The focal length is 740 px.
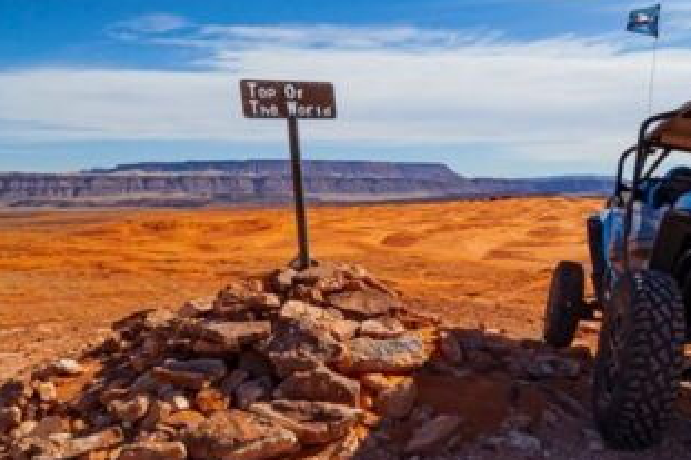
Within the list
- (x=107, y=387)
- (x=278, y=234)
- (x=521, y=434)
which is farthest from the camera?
(x=278, y=234)

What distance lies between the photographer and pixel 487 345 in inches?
227

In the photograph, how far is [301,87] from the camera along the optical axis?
7.38 metres

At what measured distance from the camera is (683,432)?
4.61m

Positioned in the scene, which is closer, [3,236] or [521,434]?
[521,434]

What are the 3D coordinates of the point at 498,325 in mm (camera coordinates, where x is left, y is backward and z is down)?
(-1979, -9266, 1237)

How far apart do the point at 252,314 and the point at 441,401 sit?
5.21 ft

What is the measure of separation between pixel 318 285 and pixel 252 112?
6.70 ft

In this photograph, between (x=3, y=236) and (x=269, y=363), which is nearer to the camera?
(x=269, y=363)

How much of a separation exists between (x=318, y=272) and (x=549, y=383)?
6.88 ft

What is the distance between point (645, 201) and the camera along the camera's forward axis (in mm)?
5992

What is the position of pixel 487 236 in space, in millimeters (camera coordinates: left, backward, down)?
(-4835, -24504, 237)

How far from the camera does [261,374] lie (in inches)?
202

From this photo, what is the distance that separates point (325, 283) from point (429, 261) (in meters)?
13.4

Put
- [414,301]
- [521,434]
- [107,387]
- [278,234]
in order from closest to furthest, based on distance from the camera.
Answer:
[521,434] < [107,387] < [414,301] < [278,234]

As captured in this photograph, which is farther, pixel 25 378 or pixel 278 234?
pixel 278 234

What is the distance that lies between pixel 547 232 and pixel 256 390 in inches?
857

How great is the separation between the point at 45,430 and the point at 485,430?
9.08 feet

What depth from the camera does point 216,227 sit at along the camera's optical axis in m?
29.1

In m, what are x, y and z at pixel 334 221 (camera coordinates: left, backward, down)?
(0.31, -33.48, -0.34)

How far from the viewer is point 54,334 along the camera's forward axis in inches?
442

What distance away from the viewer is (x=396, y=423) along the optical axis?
4680mm

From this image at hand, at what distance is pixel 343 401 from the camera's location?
4.76 m
